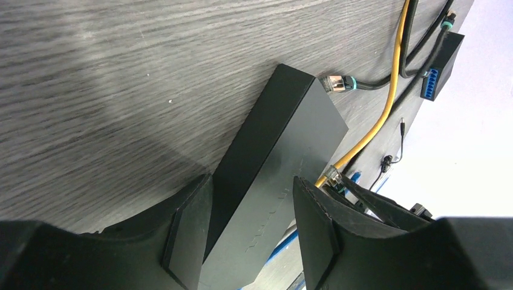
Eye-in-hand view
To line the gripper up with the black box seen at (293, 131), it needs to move 1.0 inches right.
